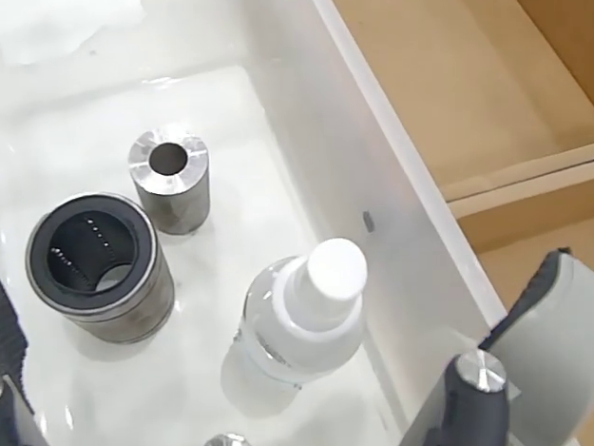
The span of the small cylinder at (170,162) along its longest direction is 2 in.
